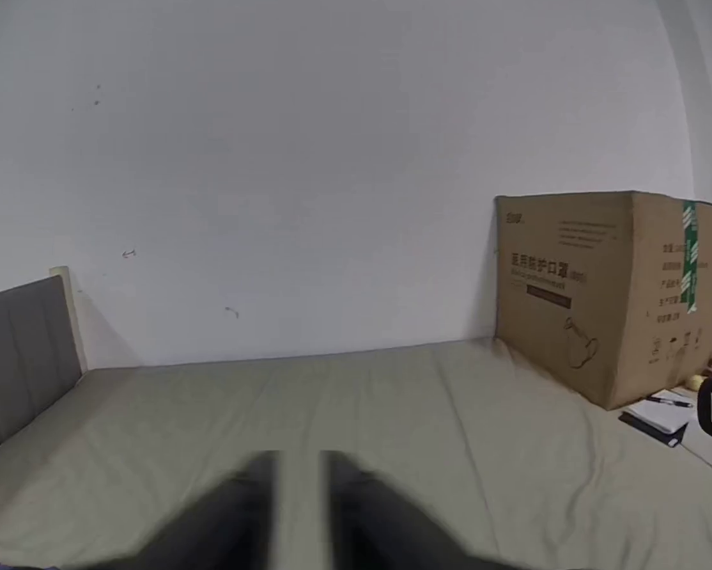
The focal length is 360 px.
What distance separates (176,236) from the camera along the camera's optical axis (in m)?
1.046

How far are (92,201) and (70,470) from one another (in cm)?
86.7

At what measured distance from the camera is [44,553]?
0.960 ft

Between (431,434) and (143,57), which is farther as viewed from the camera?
(143,57)

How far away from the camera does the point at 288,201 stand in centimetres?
109.4

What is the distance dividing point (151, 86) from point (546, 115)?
1.410m

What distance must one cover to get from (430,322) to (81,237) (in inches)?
48.84

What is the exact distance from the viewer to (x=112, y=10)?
849mm

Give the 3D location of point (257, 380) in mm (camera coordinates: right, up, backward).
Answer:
(-271, -270, -966)

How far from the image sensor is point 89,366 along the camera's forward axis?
1.046m

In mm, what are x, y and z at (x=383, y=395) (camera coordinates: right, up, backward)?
(73, -270, -873)

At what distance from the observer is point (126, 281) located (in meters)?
1.037

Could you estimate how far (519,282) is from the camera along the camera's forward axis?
1.118 metres

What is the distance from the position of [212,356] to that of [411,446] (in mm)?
761

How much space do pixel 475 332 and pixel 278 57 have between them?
1.156m

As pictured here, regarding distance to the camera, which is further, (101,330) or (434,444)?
(101,330)

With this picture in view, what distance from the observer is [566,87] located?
118.9cm

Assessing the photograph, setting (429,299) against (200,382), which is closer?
(200,382)

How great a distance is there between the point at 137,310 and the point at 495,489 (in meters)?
1.137

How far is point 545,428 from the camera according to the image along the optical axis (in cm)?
67.1

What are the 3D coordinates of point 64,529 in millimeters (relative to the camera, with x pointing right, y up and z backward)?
(-444, -390, -352)

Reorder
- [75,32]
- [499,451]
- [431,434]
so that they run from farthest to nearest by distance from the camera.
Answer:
[75,32]
[431,434]
[499,451]

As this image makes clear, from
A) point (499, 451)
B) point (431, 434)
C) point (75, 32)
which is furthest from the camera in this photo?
point (75, 32)
